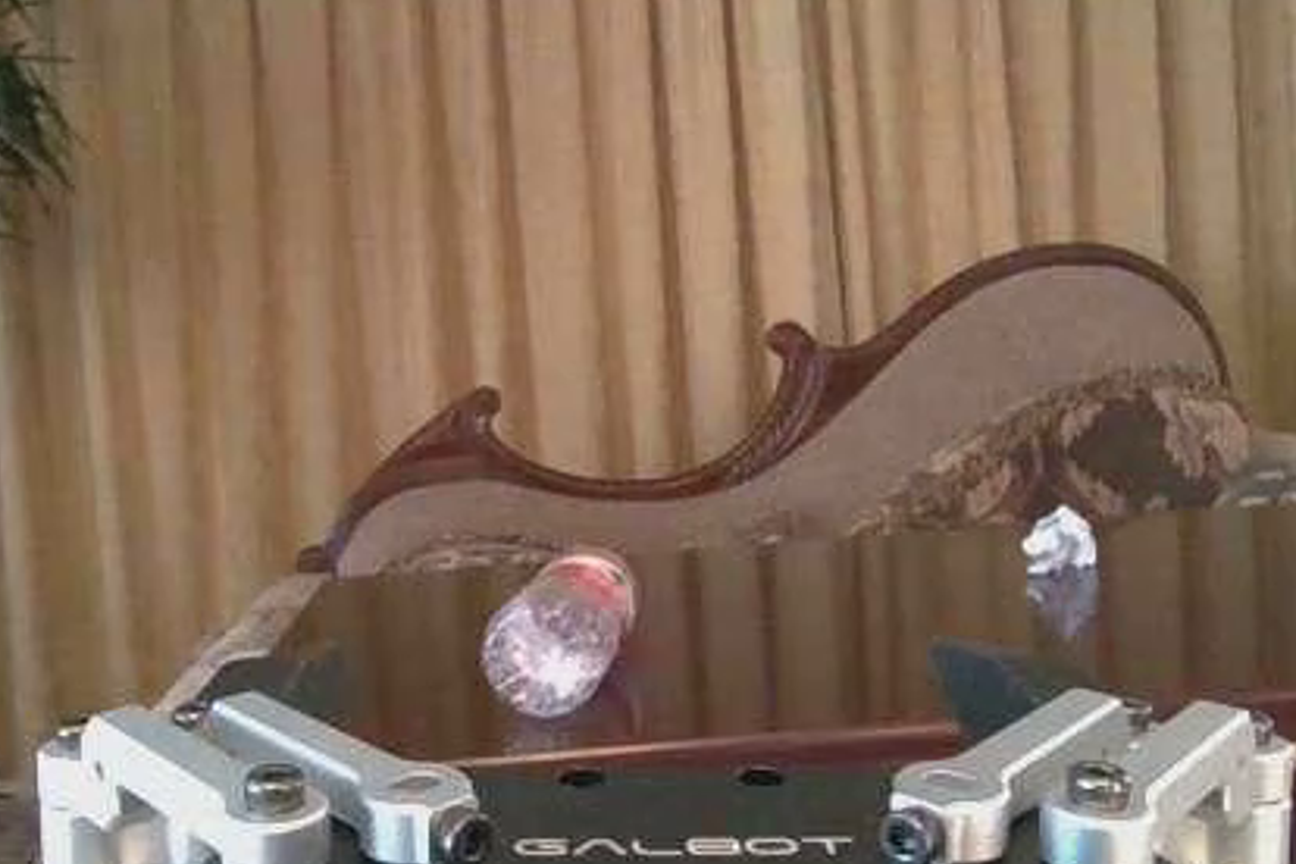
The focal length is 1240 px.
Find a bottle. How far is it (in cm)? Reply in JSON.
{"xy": [552, 640], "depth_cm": 64.1}
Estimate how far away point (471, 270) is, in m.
2.692
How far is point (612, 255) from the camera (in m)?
2.708
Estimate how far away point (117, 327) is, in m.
2.657
